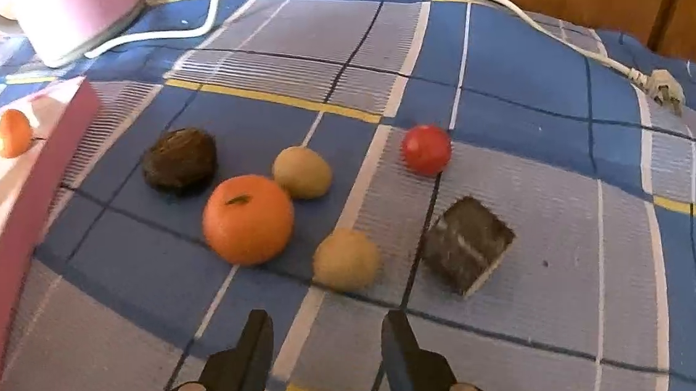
If the larger smooth orange @ <248, 218> got shoved toward the shiny red tomato @ <426, 148>, would it move to the right from the camera's view? Answer: yes
With x increasing to the right across the image, is the x-coordinate of the larger smooth orange @ <248, 218> greater than that of the shiny red tomato @ <426, 148>? Answer: no
Would a line sliding down from the top of the photo reach the larger smooth orange @ <248, 218> before the shiny red tomato @ <426, 148>? Answer: no
